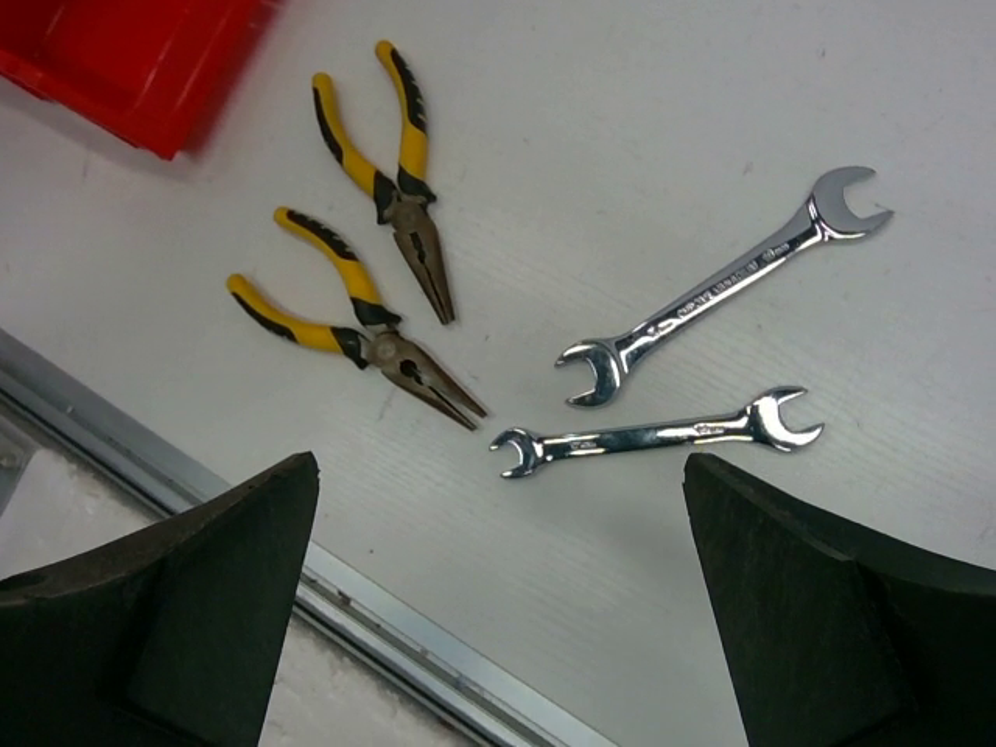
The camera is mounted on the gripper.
Operator: Suppose the image is cut down the middle and the two halves trade places. Would the bigger wrench @ (724, 280) then sit in the right-hand half?
Robot: no
Operator: Is the horizontal gap from the bigger wrench @ (724, 280) to the left edge bigger than half the image width?
Robot: yes
